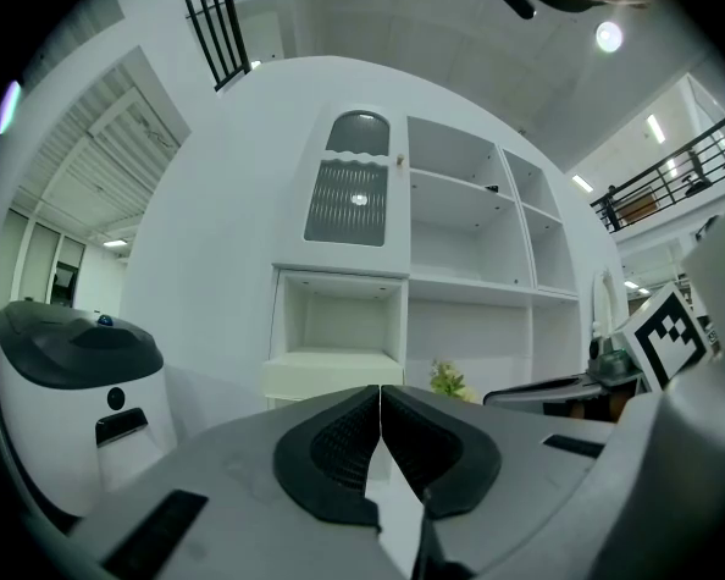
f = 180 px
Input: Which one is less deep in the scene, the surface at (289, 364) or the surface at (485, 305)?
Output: the surface at (289, 364)
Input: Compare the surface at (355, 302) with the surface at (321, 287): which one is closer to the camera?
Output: the surface at (321, 287)
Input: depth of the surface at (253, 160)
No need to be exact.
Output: 718 mm
